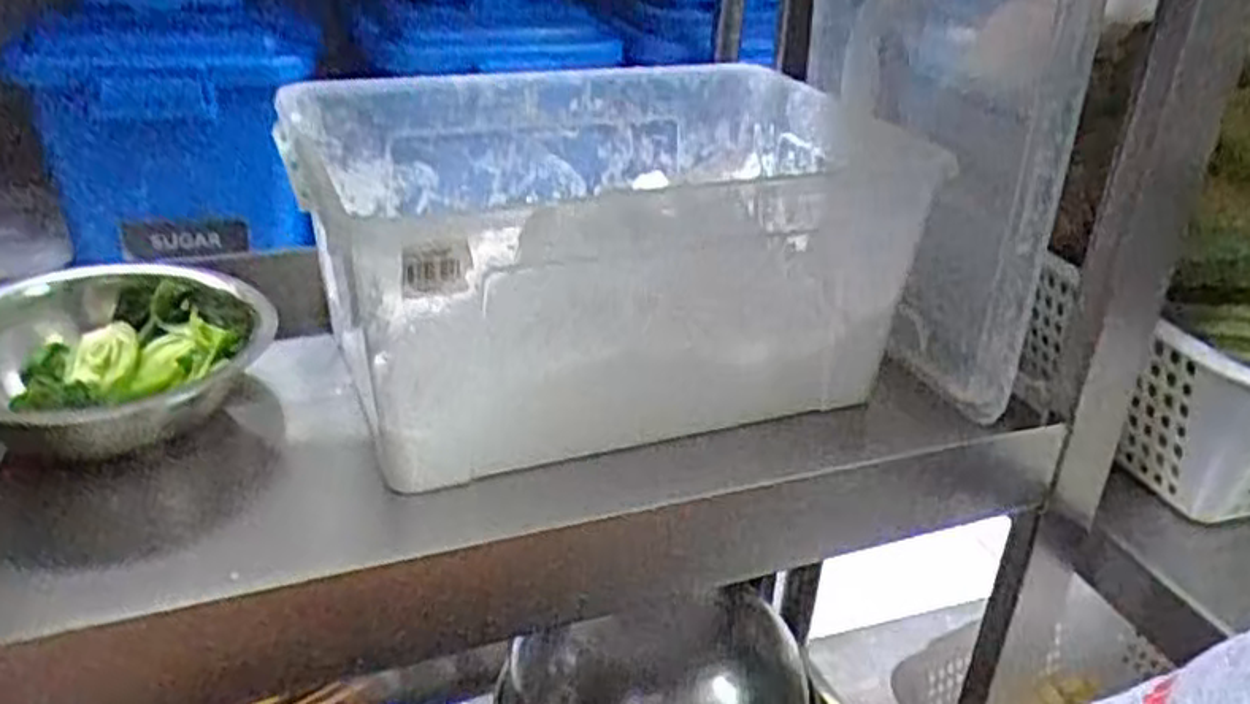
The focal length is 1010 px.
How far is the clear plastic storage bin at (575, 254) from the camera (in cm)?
56.5
